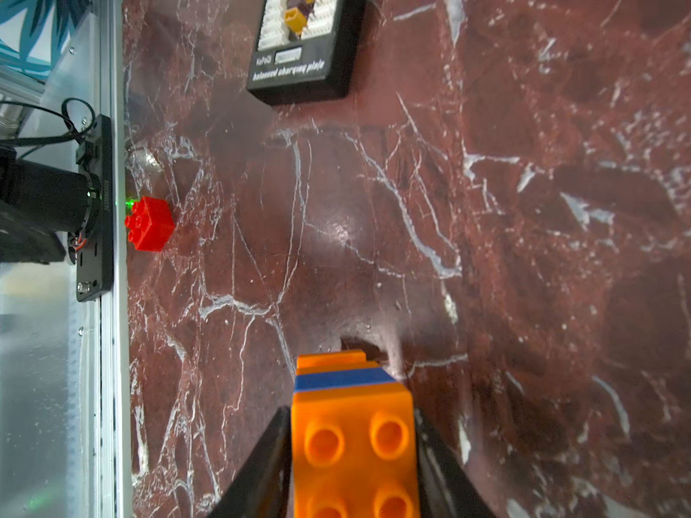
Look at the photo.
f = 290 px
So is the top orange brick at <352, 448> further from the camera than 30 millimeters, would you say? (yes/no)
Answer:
yes
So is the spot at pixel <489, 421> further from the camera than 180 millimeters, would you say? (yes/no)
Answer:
no
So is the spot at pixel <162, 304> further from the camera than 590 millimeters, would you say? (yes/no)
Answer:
no
